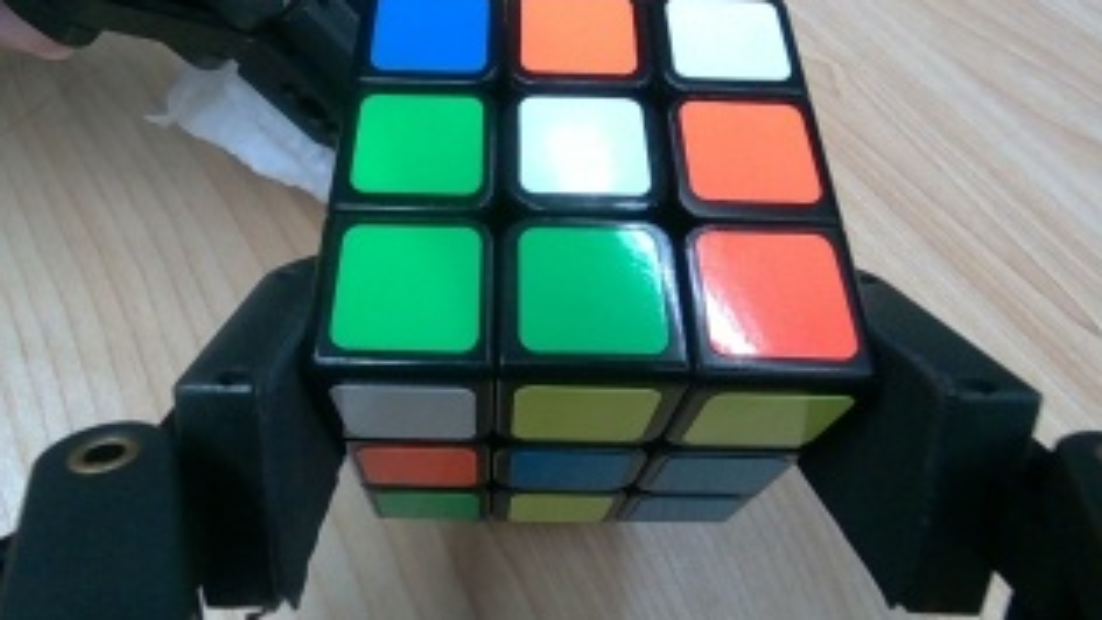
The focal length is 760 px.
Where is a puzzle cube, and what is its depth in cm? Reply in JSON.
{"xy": [589, 355], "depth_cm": 6.5}
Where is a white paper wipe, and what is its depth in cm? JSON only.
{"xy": [218, 110], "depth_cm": 14.9}
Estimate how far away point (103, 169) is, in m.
0.185
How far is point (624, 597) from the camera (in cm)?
14.0
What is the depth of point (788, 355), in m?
0.066
